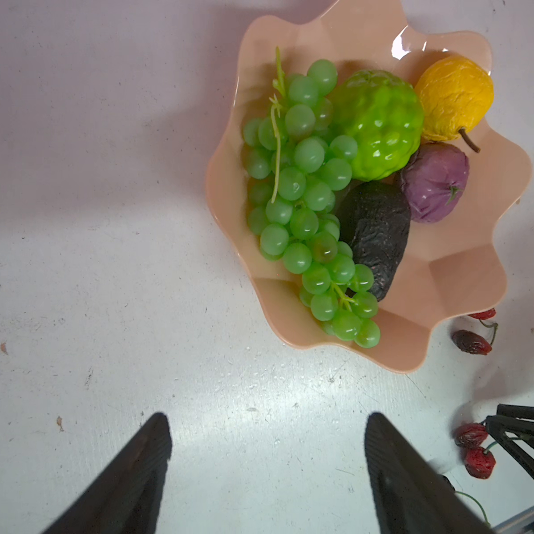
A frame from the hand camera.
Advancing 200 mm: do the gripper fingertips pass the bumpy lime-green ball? Yes.
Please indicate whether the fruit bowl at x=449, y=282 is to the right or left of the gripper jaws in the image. Right.
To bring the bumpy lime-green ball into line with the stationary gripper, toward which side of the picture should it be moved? Left.
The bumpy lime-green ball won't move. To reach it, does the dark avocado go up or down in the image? Up.
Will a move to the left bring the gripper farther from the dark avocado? Yes.
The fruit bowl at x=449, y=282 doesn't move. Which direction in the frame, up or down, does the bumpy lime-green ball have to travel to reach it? Down.
